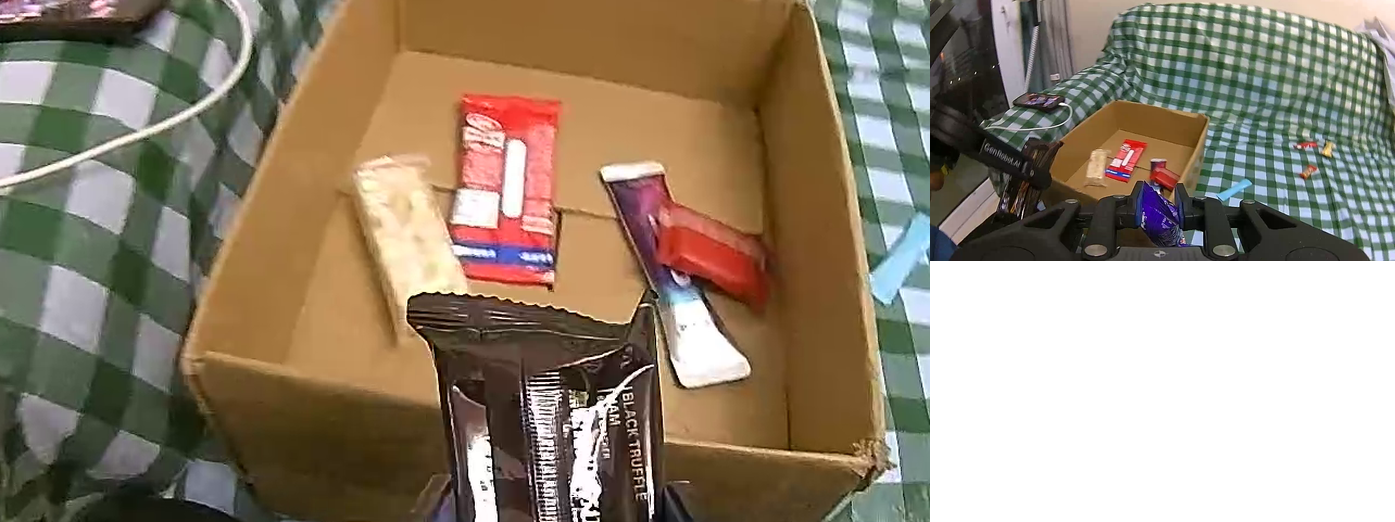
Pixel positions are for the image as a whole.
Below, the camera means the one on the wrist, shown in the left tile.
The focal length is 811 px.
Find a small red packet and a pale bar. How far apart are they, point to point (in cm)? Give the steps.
Small red packet: at (715, 256), depth ≈ 44.4 cm
Pale bar: at (405, 229), depth ≈ 42.1 cm
Offset in the image plane ≈ 16.8 cm
Depth offset = 44.4 − 42.1 = 2.3 cm
Total distance = √(offset in the image plane² + depth offset²) = √(16.8² + 2.3²) = 17.0 cm
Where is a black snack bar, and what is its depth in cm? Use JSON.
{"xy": [557, 446], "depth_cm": 14.2}
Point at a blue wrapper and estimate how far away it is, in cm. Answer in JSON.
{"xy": [907, 256], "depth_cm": 52.2}
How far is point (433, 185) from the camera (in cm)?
47.3
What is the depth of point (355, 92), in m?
0.46
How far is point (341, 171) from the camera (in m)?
0.46
